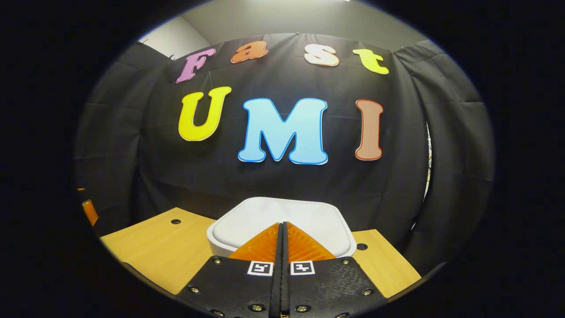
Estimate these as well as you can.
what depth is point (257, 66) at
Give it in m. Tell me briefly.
Looks like 0.527 m.
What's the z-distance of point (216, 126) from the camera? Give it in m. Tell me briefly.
Somewhere near 0.538 m.
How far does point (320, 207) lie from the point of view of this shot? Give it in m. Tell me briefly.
0.291 m, roughly.
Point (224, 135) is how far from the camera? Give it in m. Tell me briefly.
It's 0.548 m away.
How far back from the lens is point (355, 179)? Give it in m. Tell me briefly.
I'd say 0.547 m.
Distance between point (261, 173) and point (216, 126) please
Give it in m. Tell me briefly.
About 0.305 m.
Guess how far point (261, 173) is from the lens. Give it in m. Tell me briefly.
About 0.547 m.
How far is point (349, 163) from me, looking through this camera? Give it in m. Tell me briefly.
Point (349, 163) sits about 0.532 m away.
